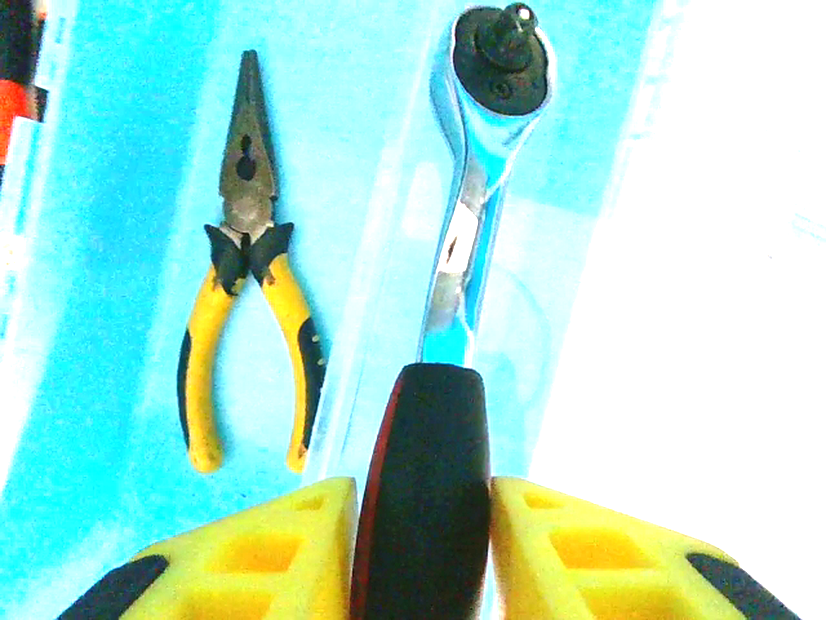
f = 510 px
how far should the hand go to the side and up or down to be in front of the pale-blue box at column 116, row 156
3.7 inches left; 1.9 inches up.
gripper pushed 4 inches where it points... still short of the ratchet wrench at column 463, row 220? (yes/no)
No.
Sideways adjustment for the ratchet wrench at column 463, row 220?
0.4 inches right.
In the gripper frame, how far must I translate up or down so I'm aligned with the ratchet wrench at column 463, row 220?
1.5 inches up.
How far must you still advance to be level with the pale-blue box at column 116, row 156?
3.7 inches.
